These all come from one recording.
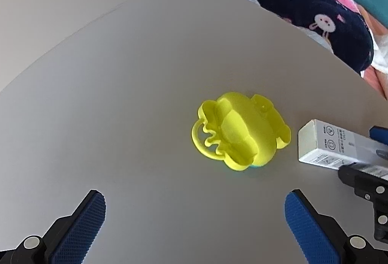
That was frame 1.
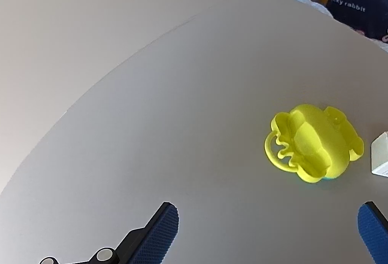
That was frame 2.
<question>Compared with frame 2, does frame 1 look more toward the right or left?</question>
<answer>right</answer>
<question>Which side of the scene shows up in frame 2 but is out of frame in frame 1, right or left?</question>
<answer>left</answer>
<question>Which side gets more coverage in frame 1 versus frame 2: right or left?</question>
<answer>right</answer>
